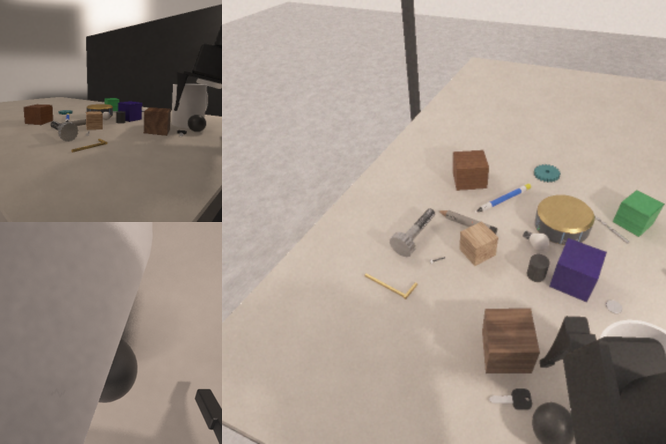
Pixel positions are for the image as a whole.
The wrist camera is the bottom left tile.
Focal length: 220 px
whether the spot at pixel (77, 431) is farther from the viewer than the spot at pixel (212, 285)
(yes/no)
No.
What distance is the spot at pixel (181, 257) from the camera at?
Approximately 102 millimetres.
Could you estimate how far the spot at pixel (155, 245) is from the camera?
Approximately 102 millimetres.
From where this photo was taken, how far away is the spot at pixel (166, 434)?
Approximately 186 millimetres.
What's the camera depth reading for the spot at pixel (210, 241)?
Approximately 96 millimetres.
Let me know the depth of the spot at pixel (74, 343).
Approximately 25 millimetres.
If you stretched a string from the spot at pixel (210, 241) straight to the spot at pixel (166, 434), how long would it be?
Approximately 155 millimetres.
